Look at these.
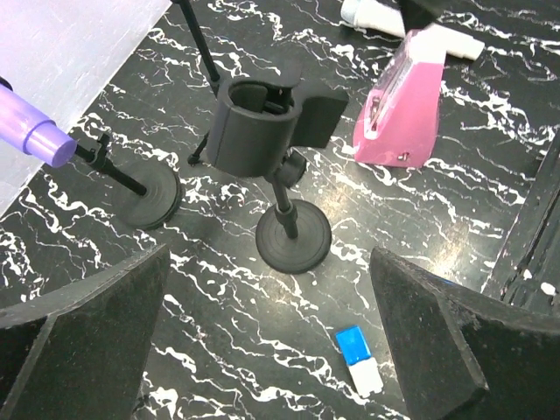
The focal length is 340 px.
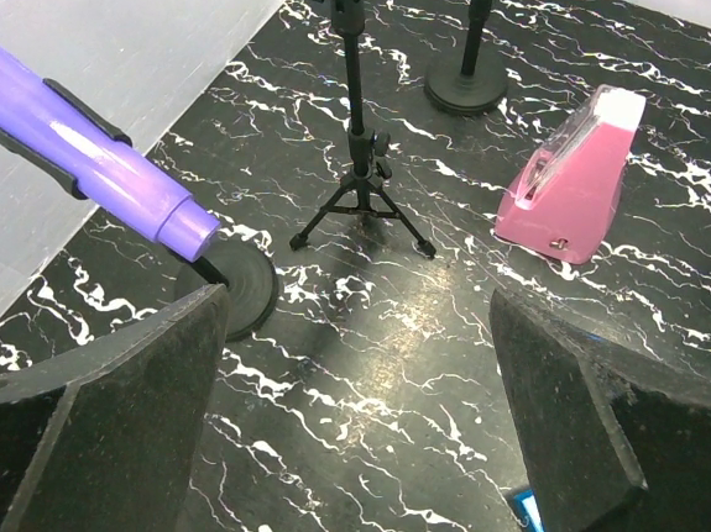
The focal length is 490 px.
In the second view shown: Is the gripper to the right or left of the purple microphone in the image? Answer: right
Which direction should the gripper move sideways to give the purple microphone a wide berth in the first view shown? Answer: right
